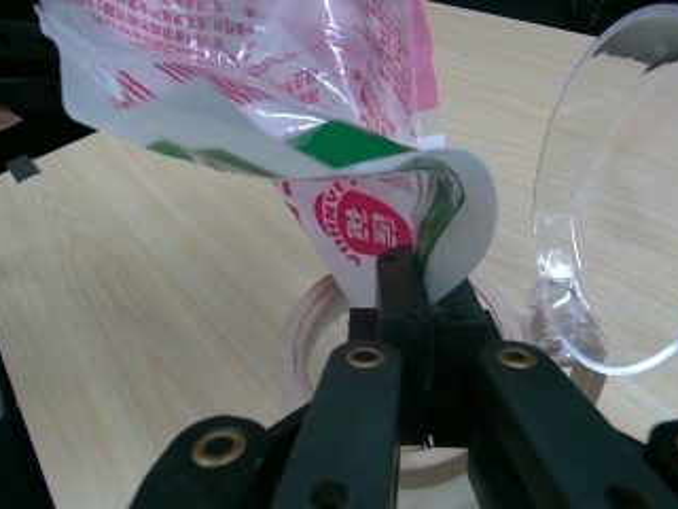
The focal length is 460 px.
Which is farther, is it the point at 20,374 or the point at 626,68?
the point at 20,374

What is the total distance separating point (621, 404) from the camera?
0.680 feet

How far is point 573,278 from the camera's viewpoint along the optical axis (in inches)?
5.18

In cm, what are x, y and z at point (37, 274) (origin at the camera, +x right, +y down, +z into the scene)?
(-21.7, 1.5, 34.9)

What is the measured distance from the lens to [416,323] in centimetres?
7.8

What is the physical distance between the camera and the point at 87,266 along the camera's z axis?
0.345m

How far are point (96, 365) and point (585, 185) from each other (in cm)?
27.5

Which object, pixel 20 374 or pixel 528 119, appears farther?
pixel 528 119

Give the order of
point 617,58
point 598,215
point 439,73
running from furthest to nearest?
point 439,73 → point 598,215 → point 617,58

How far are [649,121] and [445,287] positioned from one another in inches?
3.04

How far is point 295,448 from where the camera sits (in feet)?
0.180

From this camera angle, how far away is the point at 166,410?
0.251 meters

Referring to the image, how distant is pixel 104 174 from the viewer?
0.432m

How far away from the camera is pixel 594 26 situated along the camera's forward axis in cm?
162.7

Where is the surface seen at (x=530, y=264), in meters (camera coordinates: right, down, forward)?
(0.118, 0.006, 0.274)

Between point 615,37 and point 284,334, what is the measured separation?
0.125 m

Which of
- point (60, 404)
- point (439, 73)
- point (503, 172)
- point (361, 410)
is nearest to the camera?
point (361, 410)

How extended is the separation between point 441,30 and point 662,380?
47.0 centimetres

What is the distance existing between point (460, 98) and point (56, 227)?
0.366 metres

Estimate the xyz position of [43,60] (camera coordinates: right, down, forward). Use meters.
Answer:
(-0.085, -0.056, 0.140)

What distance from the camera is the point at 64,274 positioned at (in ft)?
1.127

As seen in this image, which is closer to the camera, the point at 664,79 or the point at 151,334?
the point at 664,79

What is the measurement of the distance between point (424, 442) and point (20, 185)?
1.578 ft
